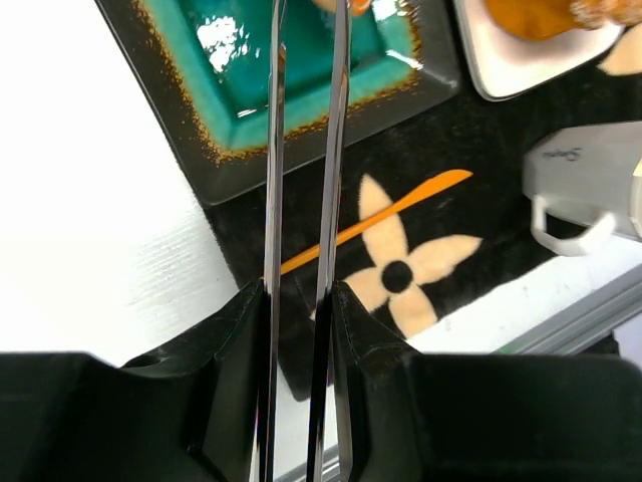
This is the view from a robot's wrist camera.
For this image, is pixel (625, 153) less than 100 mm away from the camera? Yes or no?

no

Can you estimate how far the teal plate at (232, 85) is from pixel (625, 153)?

257 mm

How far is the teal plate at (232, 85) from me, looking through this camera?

254 mm

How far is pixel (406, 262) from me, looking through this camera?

326 mm

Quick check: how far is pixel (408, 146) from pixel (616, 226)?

150 mm

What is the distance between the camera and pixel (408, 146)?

299 mm

